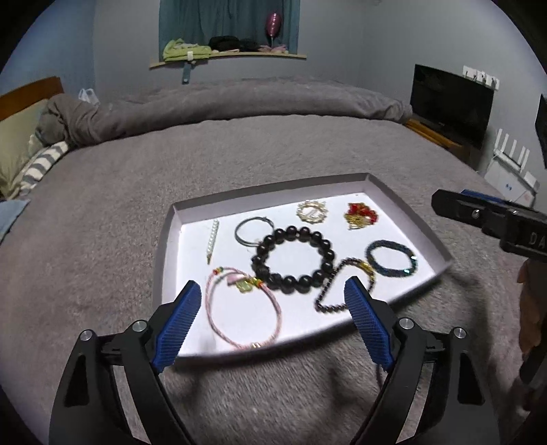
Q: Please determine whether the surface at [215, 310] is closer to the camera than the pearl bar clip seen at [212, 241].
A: Yes.
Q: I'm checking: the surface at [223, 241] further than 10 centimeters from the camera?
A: Yes.
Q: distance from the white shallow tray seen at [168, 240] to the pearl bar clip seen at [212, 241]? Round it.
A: 5 centimeters.
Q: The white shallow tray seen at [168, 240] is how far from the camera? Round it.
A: 21 centimeters.
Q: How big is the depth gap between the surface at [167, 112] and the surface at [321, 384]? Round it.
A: 46 centimeters.
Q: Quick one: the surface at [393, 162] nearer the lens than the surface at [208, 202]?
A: No.
